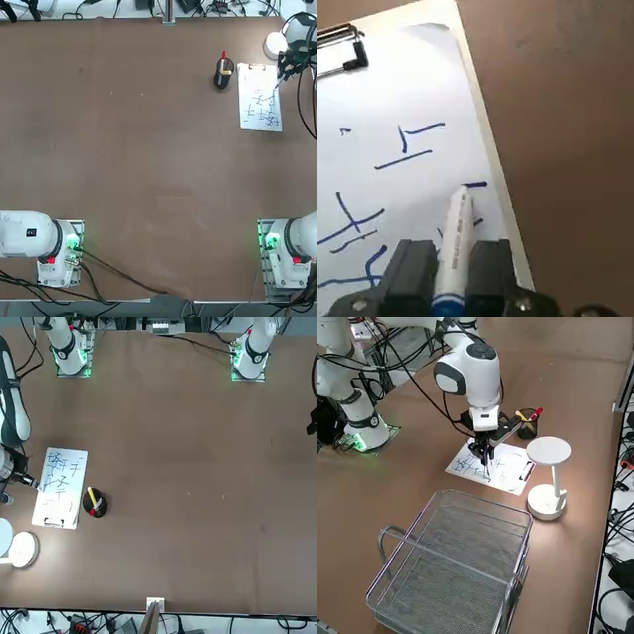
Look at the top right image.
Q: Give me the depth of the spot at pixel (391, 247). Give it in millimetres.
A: 272 millimetres
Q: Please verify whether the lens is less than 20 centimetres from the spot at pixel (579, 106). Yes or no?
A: No
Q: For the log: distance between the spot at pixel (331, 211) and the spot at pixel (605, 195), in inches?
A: 7.5 inches
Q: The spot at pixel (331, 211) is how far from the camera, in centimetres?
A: 26.6 centimetres
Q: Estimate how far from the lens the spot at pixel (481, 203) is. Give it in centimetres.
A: 26.6 centimetres
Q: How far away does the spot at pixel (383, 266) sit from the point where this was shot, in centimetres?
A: 27.6 centimetres
